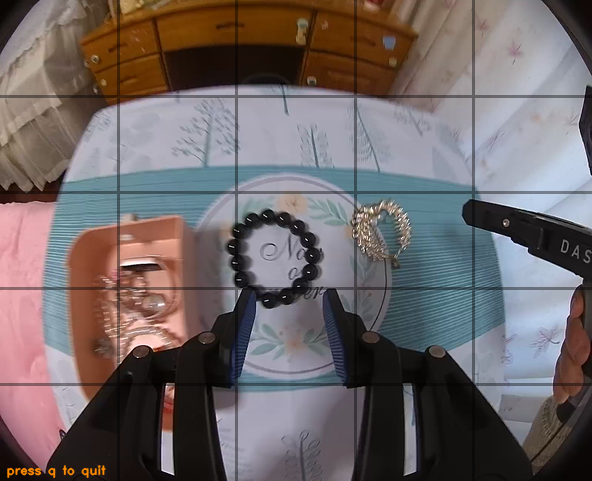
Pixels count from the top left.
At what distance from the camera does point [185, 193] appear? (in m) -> 0.242
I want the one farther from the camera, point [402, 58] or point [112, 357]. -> point [402, 58]
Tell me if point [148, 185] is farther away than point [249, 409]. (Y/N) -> Y
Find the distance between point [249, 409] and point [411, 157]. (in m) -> 0.409
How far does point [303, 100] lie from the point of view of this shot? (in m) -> 0.323
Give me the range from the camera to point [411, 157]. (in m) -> 0.319
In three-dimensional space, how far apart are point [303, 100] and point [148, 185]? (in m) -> 0.267
